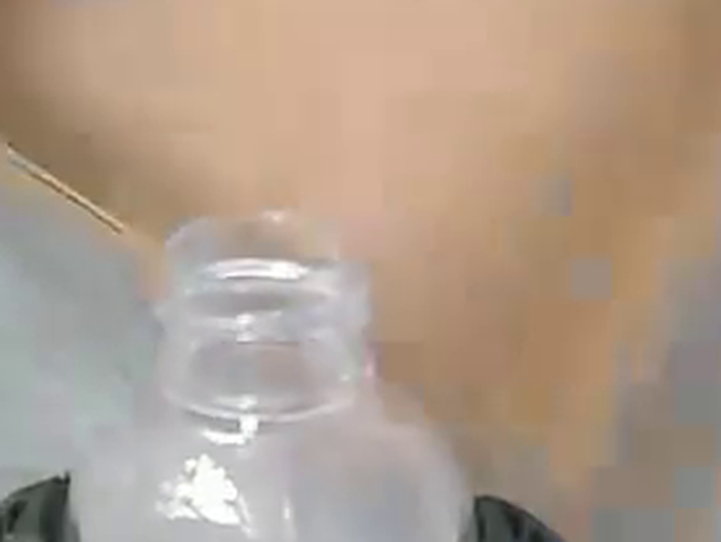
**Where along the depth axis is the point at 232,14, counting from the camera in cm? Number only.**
27.3

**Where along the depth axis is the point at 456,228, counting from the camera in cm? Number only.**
28.2

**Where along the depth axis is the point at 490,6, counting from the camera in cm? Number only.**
29.2

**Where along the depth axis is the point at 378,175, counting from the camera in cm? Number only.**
27.8

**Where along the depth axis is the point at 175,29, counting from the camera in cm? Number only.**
26.9

